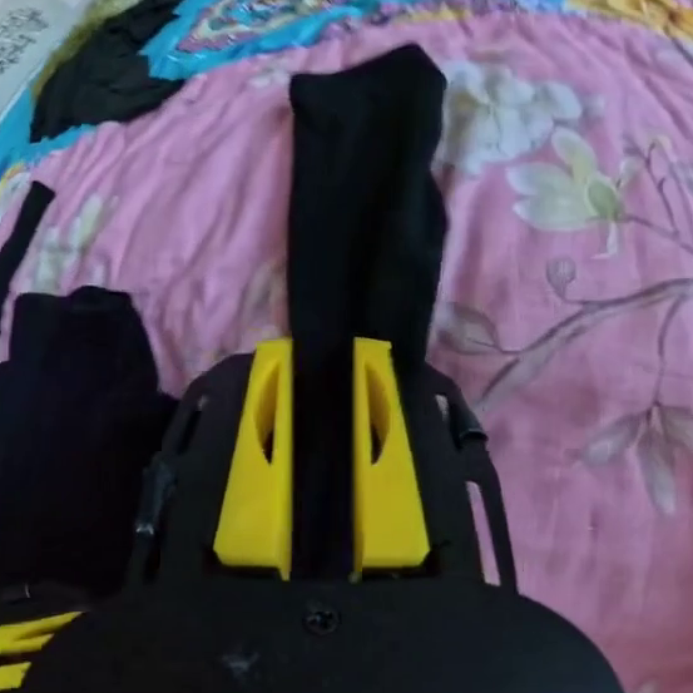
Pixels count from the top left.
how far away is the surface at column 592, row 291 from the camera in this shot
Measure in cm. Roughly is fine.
17 centimetres
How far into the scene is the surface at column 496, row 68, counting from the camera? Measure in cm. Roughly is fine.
22 centimetres
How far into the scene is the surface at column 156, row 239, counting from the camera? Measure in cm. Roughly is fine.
27 centimetres
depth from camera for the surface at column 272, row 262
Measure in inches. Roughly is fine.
9 inches
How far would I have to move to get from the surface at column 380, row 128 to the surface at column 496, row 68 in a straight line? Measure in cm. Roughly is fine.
13 centimetres
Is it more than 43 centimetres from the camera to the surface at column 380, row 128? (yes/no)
No
